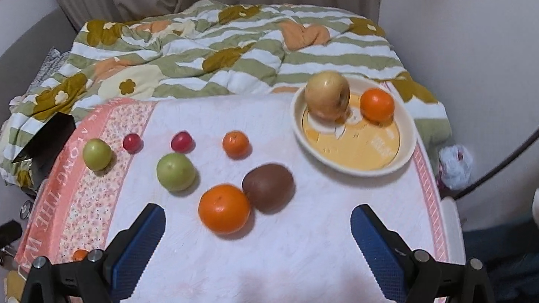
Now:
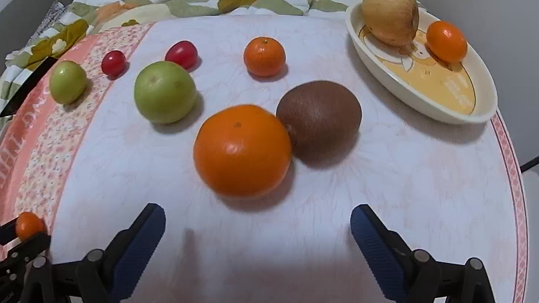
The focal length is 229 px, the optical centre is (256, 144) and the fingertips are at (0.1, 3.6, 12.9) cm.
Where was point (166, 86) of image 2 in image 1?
[178, 172]
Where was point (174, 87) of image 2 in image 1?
[182, 172]
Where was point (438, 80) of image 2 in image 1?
[364, 140]
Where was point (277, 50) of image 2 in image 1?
[243, 140]
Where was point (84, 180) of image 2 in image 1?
[124, 226]
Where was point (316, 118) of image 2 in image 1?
[262, 190]
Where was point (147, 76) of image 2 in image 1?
[165, 165]
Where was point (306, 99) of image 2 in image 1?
[256, 179]
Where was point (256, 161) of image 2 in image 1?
[231, 215]
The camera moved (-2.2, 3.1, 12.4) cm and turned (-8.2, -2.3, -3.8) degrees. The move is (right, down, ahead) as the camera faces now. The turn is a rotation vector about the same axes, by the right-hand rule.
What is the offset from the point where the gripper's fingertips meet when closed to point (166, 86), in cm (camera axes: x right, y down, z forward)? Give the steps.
In image 1: (178, 172)
Lens distortion: too large to triangulate
Estimated depth: about 15.3 cm
Right of the camera: about -6.5 cm
Down from the camera: about -4.2 cm
From the fingertips = (right, down, depth) - fingertips = (-6.5, -4.2, 15.3) - (0.1, 3.6, 12.9) = (-6.6, -7.8, 2.4) cm
Between the fingers? no
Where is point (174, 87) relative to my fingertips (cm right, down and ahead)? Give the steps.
In image 1: (182, 172)
Lens distortion: too large to triangulate
Estimated depth: about 15.6 cm
Right of the camera: about -6.0 cm
Down from the camera: about -4.1 cm
From the fingertips = (right, down, depth) - fingertips = (-6.0, -4.1, 15.6) - (0.1, 3.6, 12.9) = (-6.1, -7.7, 2.7) cm
Between the fingers? no
